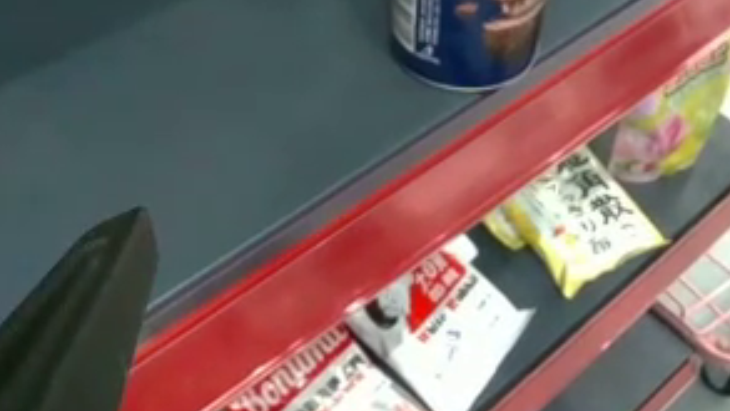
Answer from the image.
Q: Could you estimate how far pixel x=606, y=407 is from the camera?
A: 45.1 in
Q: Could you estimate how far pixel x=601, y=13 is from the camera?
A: 15.3 in
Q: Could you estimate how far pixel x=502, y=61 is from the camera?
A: 13.8 in
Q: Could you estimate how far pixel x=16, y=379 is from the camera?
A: 3.6 in
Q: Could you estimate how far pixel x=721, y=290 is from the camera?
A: 52.2 in
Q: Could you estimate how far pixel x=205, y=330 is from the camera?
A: 11.5 in
